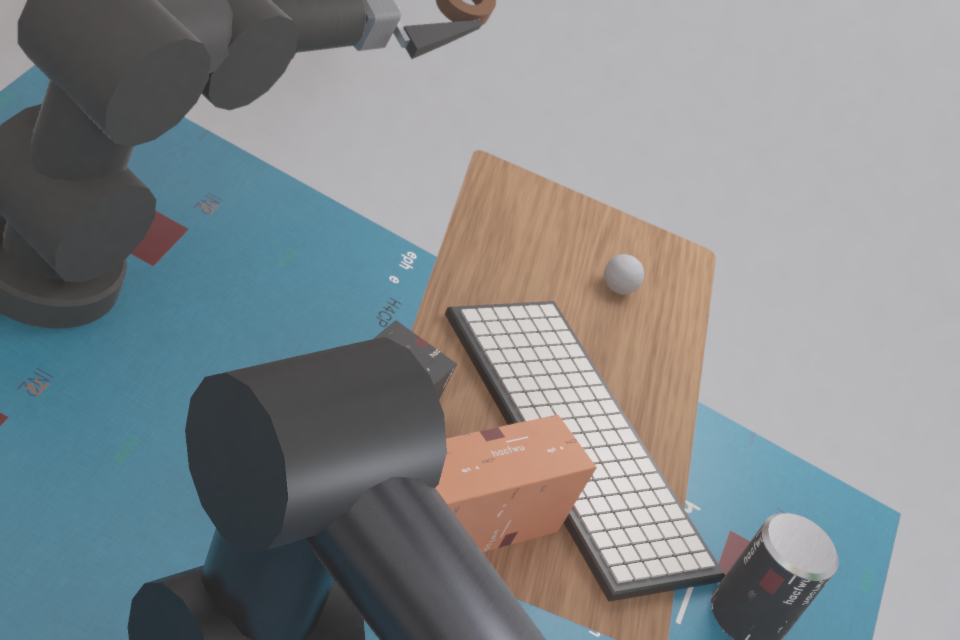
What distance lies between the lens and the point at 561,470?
149.7 cm

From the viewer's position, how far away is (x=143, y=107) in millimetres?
1398

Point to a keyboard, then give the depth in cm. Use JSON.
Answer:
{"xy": [627, 482], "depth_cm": 163.2}

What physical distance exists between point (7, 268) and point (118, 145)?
163mm

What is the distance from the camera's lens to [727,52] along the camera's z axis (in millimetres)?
3781

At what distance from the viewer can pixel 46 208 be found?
56.98 inches

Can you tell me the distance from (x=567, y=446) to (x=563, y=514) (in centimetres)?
7.0

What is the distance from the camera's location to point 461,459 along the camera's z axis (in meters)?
1.462

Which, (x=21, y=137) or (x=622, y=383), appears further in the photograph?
(x=622, y=383)

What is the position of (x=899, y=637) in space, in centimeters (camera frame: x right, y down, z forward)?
(63.3, 47.9, 262.5)

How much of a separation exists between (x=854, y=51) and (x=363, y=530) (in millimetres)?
3206

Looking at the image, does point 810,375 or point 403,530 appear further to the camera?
point 810,375

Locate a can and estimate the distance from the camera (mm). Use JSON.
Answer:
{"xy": [774, 579], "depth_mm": 1501}

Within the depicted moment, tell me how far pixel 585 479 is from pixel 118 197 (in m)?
0.468

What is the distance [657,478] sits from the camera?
1.651m

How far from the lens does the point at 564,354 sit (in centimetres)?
173.5

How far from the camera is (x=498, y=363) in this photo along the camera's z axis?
169.0 cm

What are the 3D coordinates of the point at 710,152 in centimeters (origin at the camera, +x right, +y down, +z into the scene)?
(45.7, -33.2, 344.9)
